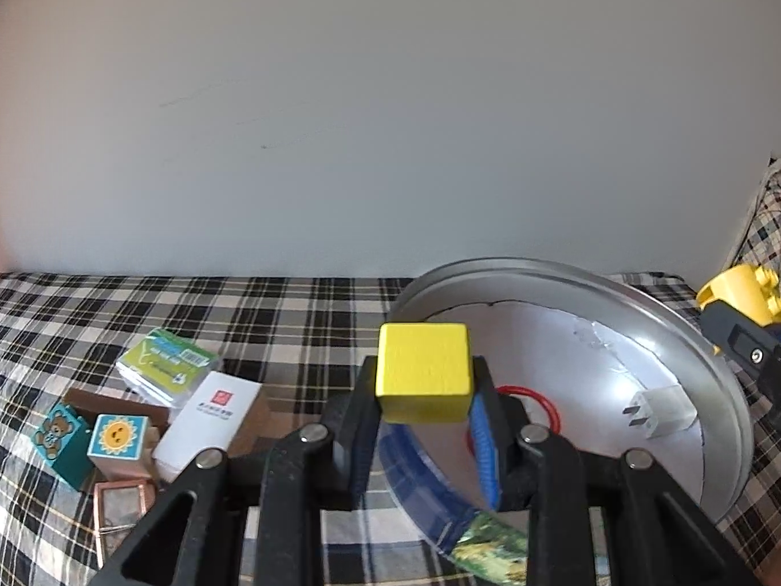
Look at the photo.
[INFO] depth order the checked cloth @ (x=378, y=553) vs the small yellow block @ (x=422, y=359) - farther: The checked cloth
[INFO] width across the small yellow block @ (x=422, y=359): 28 millimetres
